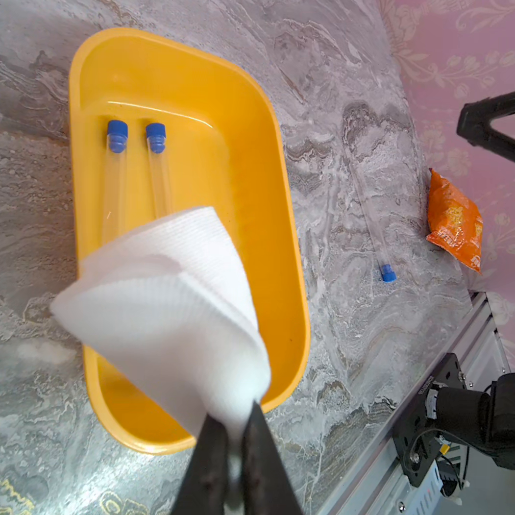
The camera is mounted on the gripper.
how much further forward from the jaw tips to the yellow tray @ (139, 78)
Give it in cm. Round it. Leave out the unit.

21

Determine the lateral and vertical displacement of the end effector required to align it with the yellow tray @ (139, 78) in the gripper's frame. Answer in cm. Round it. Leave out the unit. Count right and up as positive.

[-7, 7]

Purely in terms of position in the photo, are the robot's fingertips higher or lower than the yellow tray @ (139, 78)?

lower

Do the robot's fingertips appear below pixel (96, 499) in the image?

no

